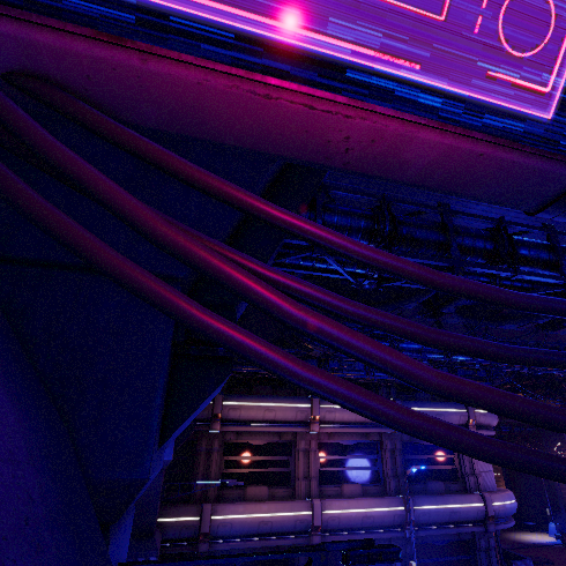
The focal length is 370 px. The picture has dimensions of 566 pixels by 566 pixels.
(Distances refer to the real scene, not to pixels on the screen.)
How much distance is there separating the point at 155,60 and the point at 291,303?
4.39 feet

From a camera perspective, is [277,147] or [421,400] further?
[421,400]

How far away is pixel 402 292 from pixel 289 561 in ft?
46.4

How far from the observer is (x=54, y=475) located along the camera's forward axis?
2.00m

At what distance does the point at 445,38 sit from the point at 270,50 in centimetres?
99

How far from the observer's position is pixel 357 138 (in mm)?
2109

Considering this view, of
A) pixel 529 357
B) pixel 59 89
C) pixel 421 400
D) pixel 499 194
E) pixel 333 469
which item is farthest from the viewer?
pixel 421 400

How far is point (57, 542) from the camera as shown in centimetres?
170

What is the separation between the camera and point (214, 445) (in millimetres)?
18850

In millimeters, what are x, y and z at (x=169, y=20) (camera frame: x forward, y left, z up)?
(1745, 544, 1274)

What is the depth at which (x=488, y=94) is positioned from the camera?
2.08 metres

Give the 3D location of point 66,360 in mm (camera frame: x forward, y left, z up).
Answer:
(3393, 1858, -660)

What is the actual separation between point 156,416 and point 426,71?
11.0 ft

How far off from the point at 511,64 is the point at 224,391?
1974 cm

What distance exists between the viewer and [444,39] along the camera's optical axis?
1.94 metres

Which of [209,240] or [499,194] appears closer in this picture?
[209,240]

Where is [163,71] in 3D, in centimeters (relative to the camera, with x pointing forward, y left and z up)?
(178, 58, 104)

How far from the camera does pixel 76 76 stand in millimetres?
1837

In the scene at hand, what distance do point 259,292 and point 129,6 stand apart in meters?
1.49

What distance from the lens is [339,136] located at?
2.11 metres

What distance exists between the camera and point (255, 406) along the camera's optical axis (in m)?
19.3

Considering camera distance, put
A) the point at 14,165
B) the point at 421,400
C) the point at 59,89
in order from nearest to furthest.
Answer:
the point at 59,89
the point at 14,165
the point at 421,400

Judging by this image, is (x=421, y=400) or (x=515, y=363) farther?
(x=421, y=400)
